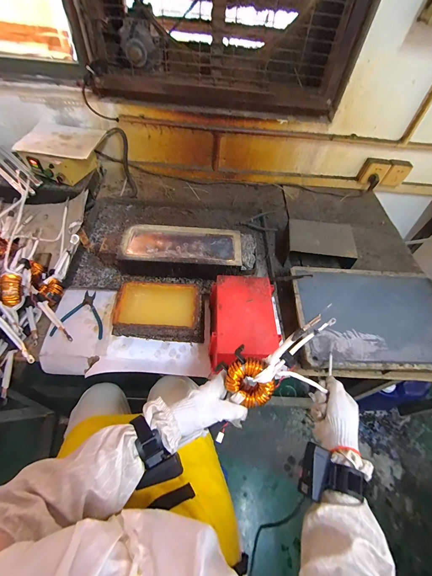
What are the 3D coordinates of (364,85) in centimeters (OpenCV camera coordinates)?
(49.5, -67.6, 87.3)

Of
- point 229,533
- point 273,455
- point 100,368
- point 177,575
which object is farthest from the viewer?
point 273,455

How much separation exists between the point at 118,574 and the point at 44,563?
0.203 ft

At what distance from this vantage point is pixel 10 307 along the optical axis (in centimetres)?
62.4

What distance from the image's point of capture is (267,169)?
1102mm

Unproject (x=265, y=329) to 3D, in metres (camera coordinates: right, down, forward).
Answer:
(0.110, 0.091, 0.578)

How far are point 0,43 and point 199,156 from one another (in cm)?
70.0

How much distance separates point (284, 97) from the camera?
906mm

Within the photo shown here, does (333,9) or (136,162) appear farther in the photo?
(136,162)

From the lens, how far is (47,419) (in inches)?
40.86

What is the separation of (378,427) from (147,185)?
165.9cm

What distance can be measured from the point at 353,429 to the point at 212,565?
0.973ft

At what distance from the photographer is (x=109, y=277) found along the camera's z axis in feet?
2.508

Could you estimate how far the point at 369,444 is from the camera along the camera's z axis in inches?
53.47

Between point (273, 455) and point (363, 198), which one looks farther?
point (273, 455)

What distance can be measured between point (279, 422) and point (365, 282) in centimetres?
89.6

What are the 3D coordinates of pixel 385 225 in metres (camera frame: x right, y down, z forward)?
(0.672, -0.246, 1.036)

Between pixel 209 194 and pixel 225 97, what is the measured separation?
0.330 m

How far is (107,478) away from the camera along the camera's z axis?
0.343 meters

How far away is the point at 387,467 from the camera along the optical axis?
50.84 inches

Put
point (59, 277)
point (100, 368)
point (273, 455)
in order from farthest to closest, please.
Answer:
point (273, 455)
point (59, 277)
point (100, 368)

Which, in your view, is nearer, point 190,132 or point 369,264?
point 369,264

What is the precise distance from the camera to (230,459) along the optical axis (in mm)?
1250
